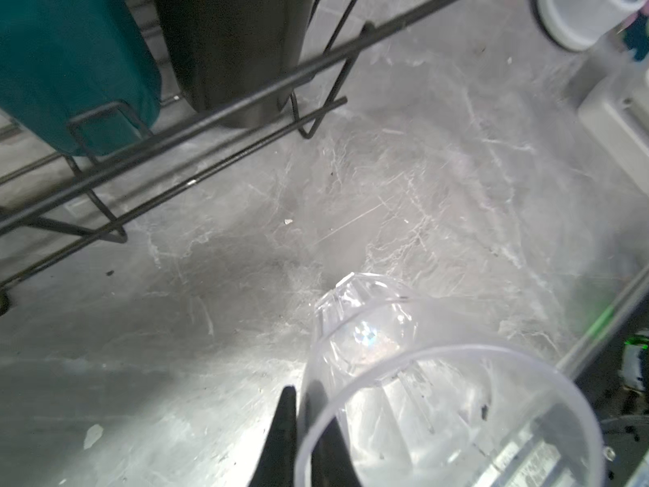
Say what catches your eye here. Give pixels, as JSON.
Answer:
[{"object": "clear glass", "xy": [396, 370]}]

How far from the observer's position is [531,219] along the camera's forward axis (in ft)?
0.879

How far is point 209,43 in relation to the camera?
0.124 metres

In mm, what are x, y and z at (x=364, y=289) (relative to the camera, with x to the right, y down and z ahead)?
(30, 33, 214)

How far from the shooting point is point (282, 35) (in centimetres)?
12.8

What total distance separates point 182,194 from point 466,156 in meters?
0.247

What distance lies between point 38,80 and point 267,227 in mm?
133

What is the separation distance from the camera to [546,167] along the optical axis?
28.3 cm

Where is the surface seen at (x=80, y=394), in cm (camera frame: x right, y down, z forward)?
(-15.1, 8.7, 15.7)

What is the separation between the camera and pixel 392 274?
22.3 centimetres

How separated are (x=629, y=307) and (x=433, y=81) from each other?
27.4 cm

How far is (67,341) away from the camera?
15.9 centimetres

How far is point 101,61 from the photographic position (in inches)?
4.54

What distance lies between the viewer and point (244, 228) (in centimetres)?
19.8

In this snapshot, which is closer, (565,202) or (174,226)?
(174,226)

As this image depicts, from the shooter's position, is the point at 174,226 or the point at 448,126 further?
the point at 448,126

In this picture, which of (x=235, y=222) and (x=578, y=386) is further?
(x=578, y=386)

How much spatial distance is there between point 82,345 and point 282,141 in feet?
0.621
